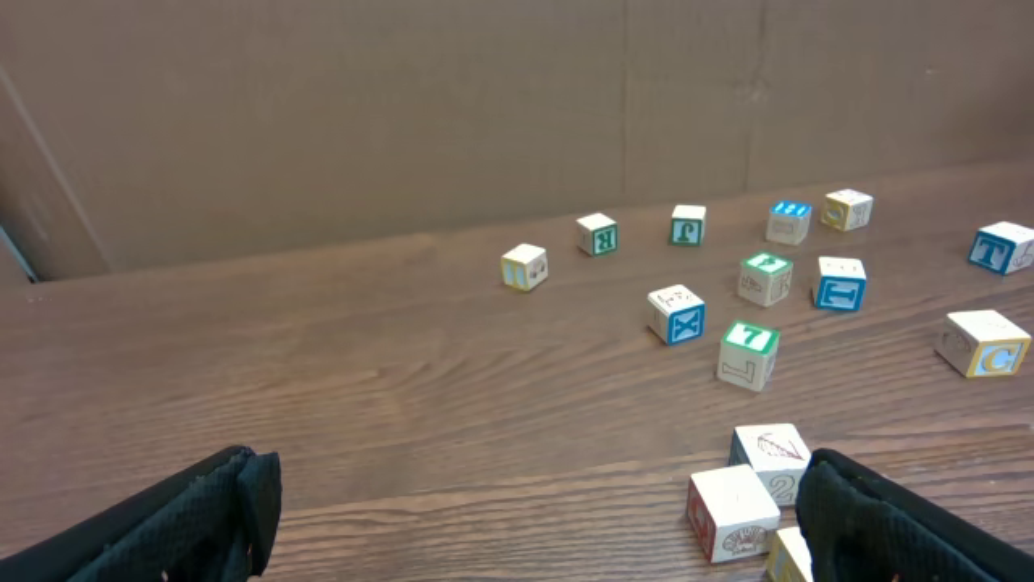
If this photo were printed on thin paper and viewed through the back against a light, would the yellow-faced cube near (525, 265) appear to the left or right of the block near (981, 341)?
right
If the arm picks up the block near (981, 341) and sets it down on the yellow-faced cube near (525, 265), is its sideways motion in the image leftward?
yes
